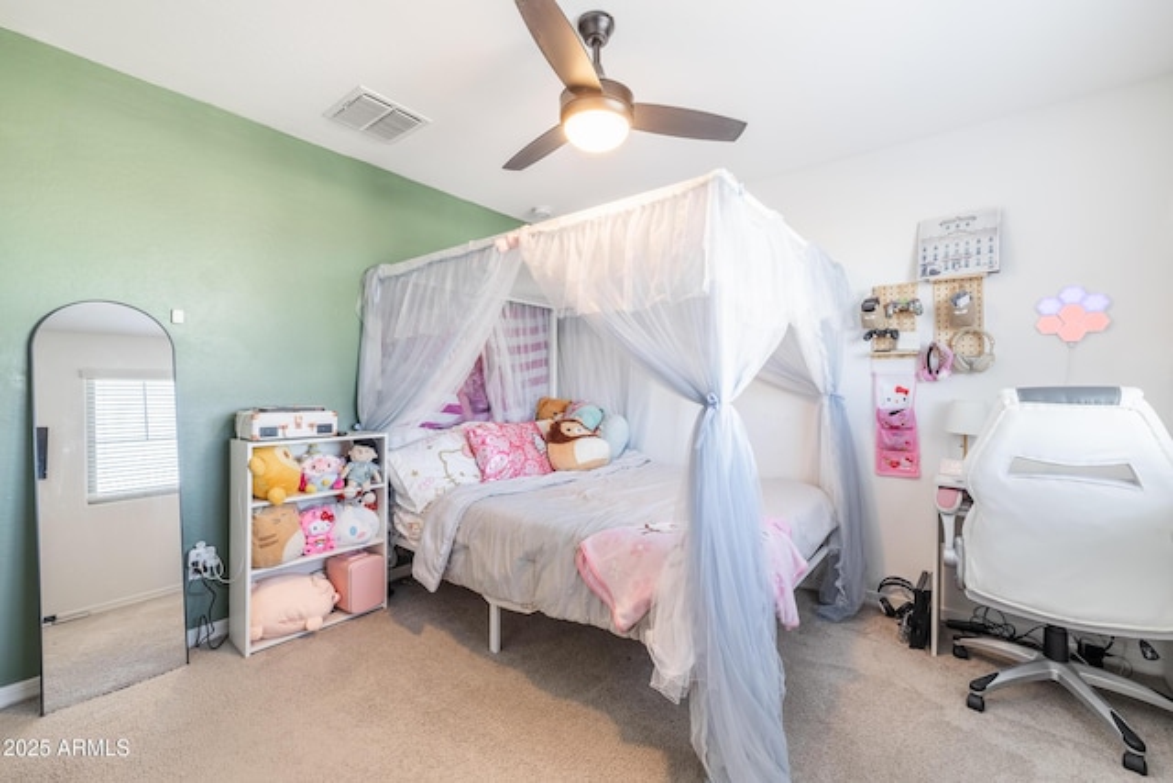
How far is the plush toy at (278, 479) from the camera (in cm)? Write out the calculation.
Endpoints: (275, 445), (275, 505)
Actual size ~ 30.2 cm
Size in pixels = 505 - 445 = 60 px
Focal length ~ 500 px
Distance from the camera = focal length * actual size / size in pixels = 500 * 30.2 / 60 = 251.7 cm
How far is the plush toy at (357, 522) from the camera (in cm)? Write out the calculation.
Endpoints: (335, 524), (380, 524)
Actual size ~ 25.9 cm
Size in pixels = 380 - 335 = 45 px
Distance from the camera = focal length * actual size / size in pixels = 500 * 25.9 / 45 = 287.8 cm
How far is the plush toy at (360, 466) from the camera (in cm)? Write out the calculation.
Endpoints: (362, 442), (362, 498)
Actual size ~ 32.3 cm
Size in pixels = 498 - 442 = 56 px
Distance from the camera = focal length * actual size / size in pixels = 500 * 32.3 / 56 = 288.4 cm
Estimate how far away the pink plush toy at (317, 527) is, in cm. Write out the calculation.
Endpoints: (317, 505), (317, 554)
Actual size ~ 26.7 cm
Size in pixels = 554 - 505 = 49 px
Distance from the camera = focal length * actual size / size in pixels = 500 * 26.7 / 49 = 272.4 cm
